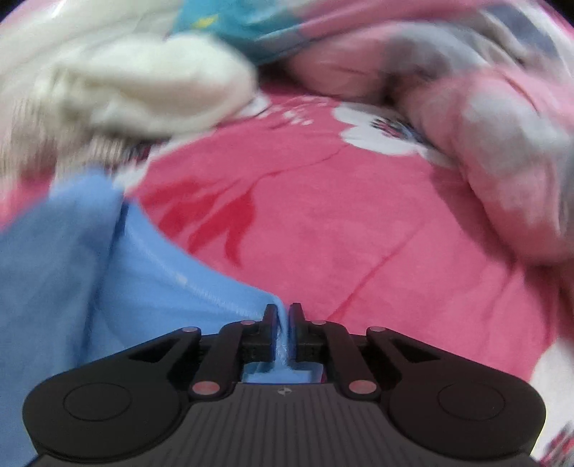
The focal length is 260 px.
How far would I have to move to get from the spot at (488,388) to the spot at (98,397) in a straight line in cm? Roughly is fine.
9

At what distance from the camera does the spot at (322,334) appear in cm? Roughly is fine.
10

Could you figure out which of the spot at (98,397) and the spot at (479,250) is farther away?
spot at (479,250)

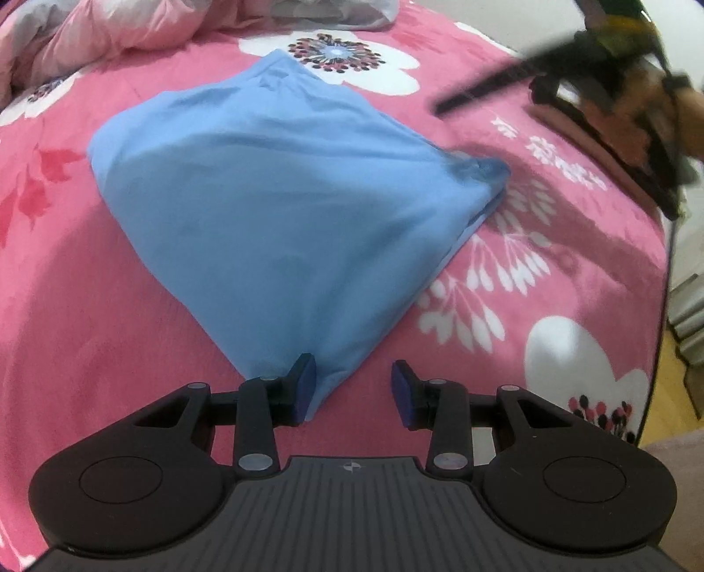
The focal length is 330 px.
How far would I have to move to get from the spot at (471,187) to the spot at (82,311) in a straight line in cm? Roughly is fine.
28

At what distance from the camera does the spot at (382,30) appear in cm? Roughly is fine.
41

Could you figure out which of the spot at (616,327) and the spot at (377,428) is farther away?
spot at (616,327)

